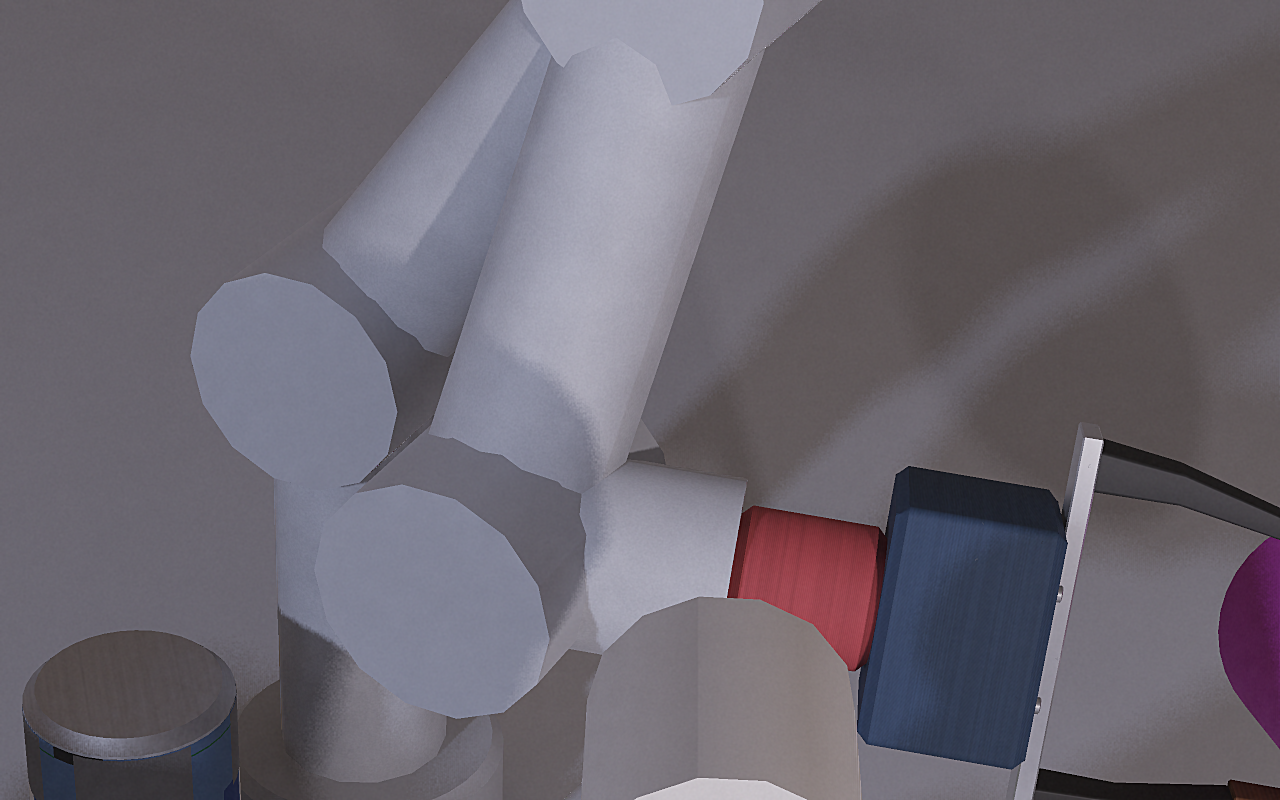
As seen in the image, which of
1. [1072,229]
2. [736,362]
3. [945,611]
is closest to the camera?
[945,611]

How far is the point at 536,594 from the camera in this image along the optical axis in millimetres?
777

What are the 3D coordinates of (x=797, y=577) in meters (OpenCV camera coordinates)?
(0.045, 0.051, 0.803)

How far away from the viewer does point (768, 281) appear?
4.581 ft

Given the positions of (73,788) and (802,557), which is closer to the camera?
(802,557)

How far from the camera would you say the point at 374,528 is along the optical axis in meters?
0.792

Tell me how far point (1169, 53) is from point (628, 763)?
3.833 ft

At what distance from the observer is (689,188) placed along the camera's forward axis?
2.597 feet

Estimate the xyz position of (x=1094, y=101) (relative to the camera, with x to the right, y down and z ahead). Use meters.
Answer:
(0.261, -0.171, 1.609)

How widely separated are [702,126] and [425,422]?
0.179 meters

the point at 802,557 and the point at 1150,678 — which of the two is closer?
the point at 802,557

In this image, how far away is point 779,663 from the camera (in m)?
0.612

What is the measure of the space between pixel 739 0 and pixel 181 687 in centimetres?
28.5

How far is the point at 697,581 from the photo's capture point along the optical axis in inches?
31.35

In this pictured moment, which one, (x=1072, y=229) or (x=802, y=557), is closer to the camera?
(x=802, y=557)

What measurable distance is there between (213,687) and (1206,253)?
729 mm

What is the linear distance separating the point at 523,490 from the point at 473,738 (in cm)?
23.3

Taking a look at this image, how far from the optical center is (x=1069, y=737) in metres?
1.073

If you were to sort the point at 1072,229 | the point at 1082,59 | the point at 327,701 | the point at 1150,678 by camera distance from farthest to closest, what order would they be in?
the point at 1082,59 > the point at 1072,229 > the point at 1150,678 > the point at 327,701

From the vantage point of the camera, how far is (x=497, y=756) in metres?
0.996

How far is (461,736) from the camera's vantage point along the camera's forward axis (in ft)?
3.284

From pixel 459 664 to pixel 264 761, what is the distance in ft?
0.676

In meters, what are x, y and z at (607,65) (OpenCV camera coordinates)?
(-0.009, -0.093, 0.780)
